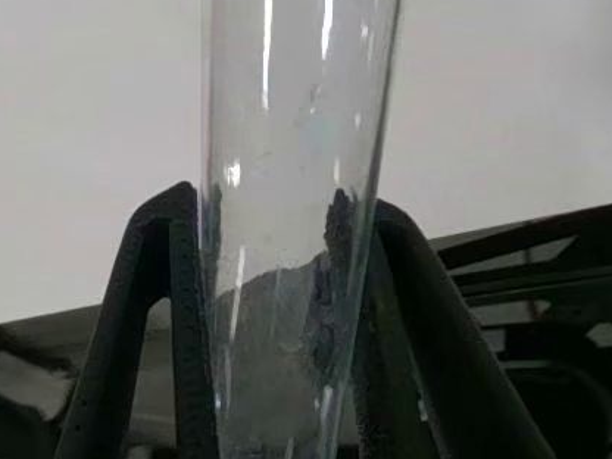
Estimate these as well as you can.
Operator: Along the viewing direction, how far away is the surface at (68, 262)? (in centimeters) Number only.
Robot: 38.9
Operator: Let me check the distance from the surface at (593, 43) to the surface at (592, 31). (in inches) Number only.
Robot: 0.2
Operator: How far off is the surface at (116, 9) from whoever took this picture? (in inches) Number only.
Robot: 9.7
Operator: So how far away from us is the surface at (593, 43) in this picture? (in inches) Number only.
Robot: 9.5
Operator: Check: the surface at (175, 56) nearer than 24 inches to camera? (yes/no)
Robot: yes
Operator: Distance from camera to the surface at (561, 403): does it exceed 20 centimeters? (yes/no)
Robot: yes
